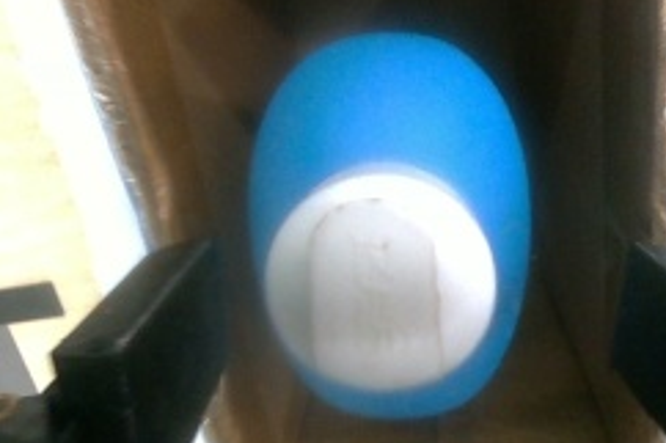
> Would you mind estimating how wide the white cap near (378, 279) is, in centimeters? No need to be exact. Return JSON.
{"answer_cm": 3}
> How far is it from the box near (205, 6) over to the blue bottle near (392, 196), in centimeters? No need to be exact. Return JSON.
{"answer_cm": 10}
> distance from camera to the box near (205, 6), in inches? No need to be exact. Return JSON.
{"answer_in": 6}
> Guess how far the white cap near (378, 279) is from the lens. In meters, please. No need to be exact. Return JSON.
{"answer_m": 0.08}
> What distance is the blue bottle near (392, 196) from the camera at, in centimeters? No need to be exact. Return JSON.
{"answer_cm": 8}
